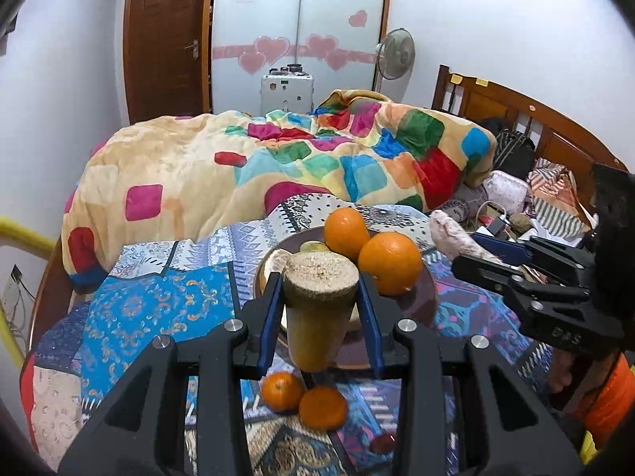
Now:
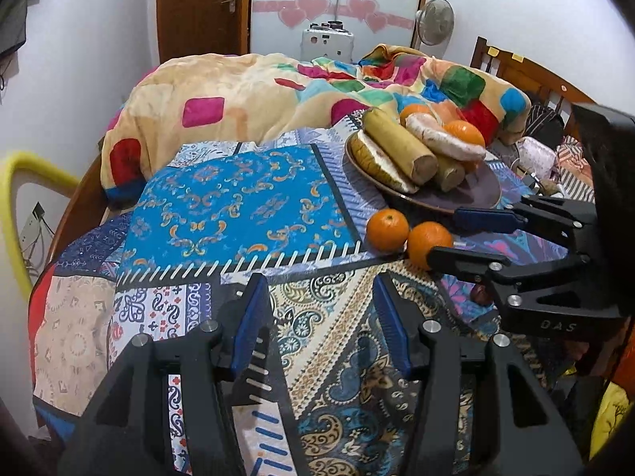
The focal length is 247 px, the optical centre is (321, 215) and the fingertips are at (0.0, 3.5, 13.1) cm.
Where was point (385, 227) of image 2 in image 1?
[273, 396]
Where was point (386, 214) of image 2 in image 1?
[275, 382]
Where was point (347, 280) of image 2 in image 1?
[246, 430]
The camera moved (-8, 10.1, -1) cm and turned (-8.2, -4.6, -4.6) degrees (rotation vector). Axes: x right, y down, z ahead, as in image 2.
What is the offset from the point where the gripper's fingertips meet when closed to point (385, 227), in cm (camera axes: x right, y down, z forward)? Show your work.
Same point in image 1: (273, 396)
Lens distortion: too large to triangulate
Estimated depth ≈ 17.5 cm
Right of the camera ≈ 4.7 cm
Down from the camera ≈ 0.8 cm
From the fingertips = (right, down, depth) - fingertips = (4.7, 0.8, 17.5) - (0.0, 3.5, 13.1) = (4.7, -2.7, 4.4) cm
Would closing now pinch that exact spot? no
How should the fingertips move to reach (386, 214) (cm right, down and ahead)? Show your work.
Same point in image 1: (275, 382)
Lens distortion: too large to triangulate
Estimated depth ≈ 18.3 cm
Right of the camera = (x - centre x) * depth / focal length = (386 - 321) * 18.3 / 247 = 4.8 cm
Down from the camera = (y - centre y) * depth / focal length = (214 - 215) * 18.3 / 247 = -0.1 cm
From the fingertips = (right, down, depth) - fingertips = (4.8, -0.1, 18.3) - (0.0, 3.5, 13.1) = (4.8, -3.6, 5.2) cm
Would closing now pinch that exact spot? no
